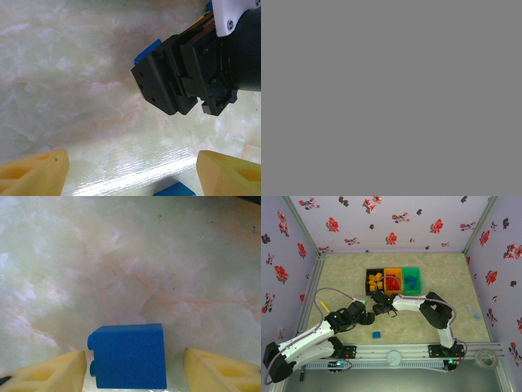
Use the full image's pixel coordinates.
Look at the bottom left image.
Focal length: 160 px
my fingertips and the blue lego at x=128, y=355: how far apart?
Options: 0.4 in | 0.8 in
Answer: 0.4 in
